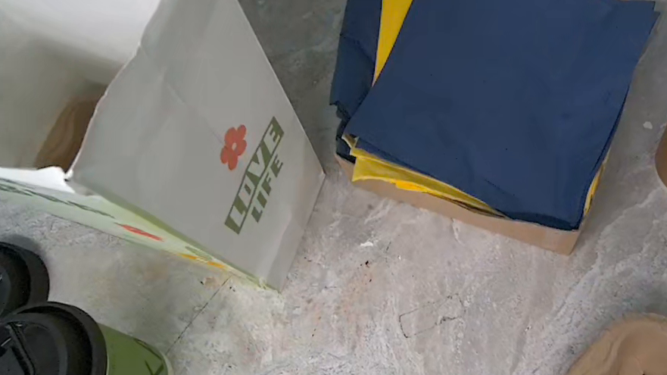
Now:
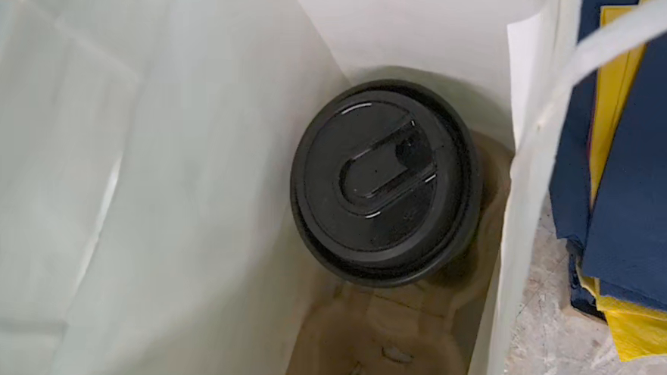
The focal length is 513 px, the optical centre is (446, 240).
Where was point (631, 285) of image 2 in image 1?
[376, 143]
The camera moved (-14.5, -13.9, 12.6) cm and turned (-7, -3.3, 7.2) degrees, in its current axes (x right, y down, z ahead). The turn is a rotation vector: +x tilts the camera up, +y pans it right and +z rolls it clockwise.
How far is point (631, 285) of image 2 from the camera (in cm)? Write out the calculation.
Same point in image 1: (376, 143)
Lens distortion: small, but non-square pixels can throw off triangulation
Depth by eye ≈ 27.7 cm
